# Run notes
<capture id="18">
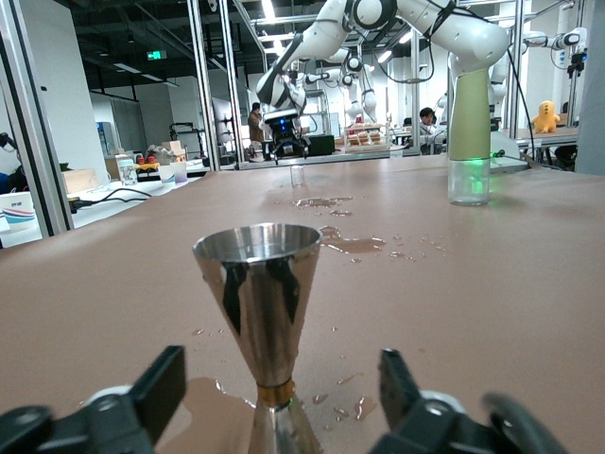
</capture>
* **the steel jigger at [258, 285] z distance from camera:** 11.7 cm.
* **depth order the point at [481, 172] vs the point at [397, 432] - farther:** The point at [481, 172].
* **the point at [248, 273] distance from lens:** 11.6 cm.
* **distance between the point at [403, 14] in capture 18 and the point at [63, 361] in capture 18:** 114.5 cm.
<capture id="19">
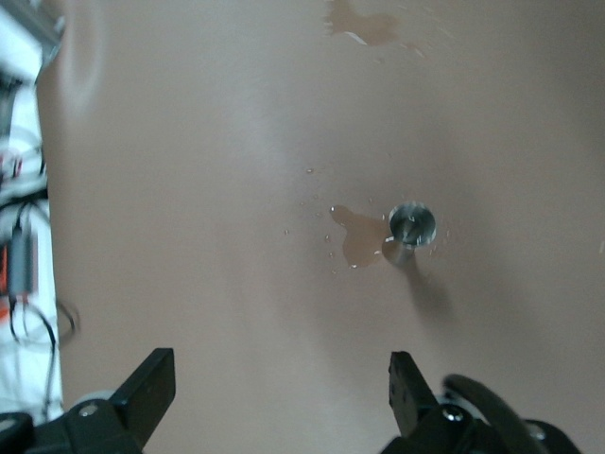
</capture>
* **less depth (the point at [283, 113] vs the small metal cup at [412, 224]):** The small metal cup at [412, 224].
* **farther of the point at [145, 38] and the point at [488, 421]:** The point at [145, 38].
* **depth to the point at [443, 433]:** 9.6 cm.
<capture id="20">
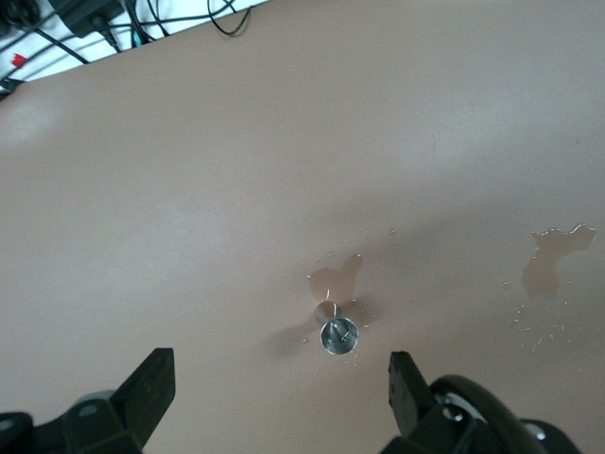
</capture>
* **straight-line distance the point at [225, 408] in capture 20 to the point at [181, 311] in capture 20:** 16.7 cm.
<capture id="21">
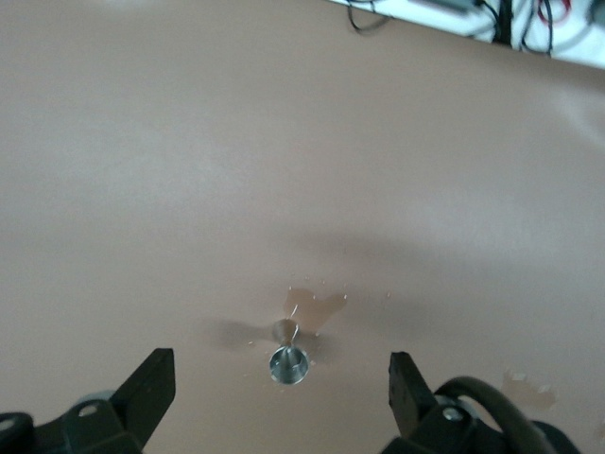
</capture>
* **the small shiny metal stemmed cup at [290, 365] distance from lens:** 45.6 cm.
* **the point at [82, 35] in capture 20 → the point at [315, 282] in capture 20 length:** 50.8 cm.
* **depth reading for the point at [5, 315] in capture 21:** 52.3 cm.
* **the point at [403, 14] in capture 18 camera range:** 104.0 cm.
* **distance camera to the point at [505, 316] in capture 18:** 29.0 cm.
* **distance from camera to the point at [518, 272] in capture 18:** 36.8 cm.
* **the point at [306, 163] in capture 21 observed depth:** 53.9 cm.
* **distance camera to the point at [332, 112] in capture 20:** 57.3 cm.
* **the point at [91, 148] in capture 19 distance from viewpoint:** 58.2 cm.
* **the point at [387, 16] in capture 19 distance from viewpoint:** 58.2 cm.
